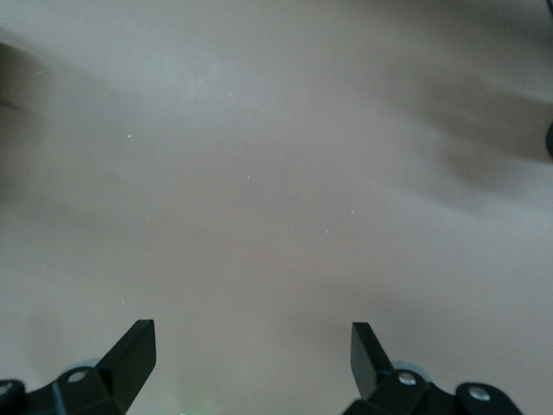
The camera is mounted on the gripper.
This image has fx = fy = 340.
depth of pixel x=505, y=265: 588 mm
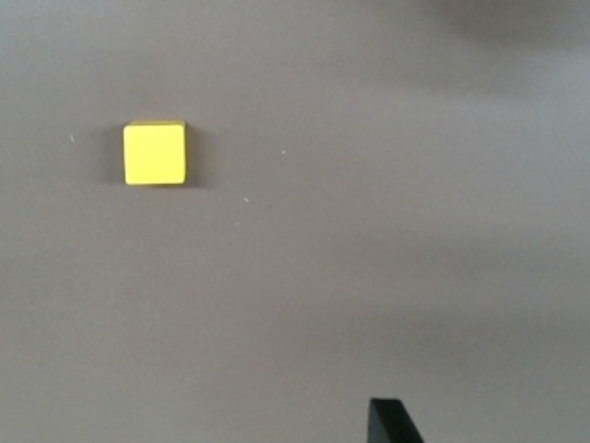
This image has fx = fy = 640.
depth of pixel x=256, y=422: 644 mm
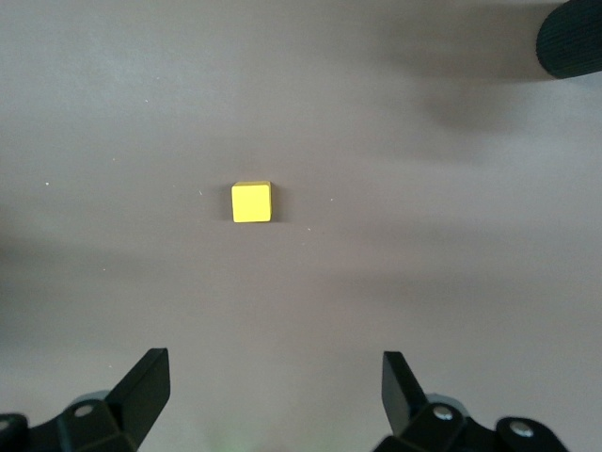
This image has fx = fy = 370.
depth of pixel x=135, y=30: 479 mm
